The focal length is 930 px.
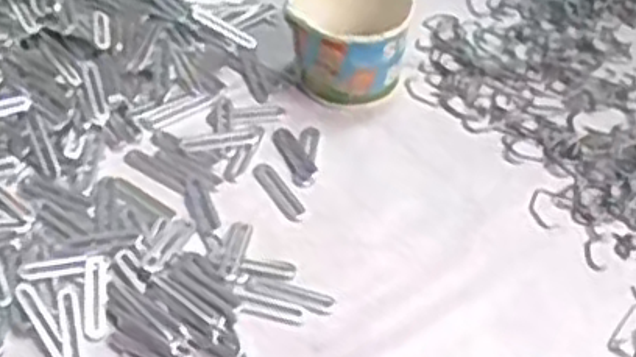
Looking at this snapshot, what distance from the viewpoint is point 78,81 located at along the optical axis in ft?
2.295

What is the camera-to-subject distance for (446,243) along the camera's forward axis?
24.52 inches

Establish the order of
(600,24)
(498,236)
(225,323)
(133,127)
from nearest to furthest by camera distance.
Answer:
(225,323)
(498,236)
(133,127)
(600,24)

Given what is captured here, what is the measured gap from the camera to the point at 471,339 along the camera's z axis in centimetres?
56.8

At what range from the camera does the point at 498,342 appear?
56.9 centimetres

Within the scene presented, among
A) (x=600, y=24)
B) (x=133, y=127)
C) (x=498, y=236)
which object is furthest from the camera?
(x=600, y=24)

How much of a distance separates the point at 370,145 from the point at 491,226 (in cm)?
11.3

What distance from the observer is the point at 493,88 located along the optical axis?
0.736m

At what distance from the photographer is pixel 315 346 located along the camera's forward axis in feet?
1.844

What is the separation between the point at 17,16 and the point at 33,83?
2.85 inches

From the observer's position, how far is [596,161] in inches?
26.79

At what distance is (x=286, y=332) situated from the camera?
0.568 metres

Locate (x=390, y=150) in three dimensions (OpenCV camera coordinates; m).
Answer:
(0.054, -0.021, 0.690)

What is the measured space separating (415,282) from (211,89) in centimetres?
23.7

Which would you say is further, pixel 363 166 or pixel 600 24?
pixel 600 24

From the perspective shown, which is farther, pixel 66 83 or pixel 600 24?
pixel 600 24

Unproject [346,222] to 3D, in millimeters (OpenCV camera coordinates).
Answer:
(20, 30, 634)

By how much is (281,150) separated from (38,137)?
17.4cm

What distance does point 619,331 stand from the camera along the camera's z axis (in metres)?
0.576

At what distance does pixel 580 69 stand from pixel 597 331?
0.259 metres

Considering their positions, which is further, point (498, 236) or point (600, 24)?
point (600, 24)

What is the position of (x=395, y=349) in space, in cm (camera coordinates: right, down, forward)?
(4.6, 10.3, 56.0)

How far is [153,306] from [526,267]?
24.2 cm
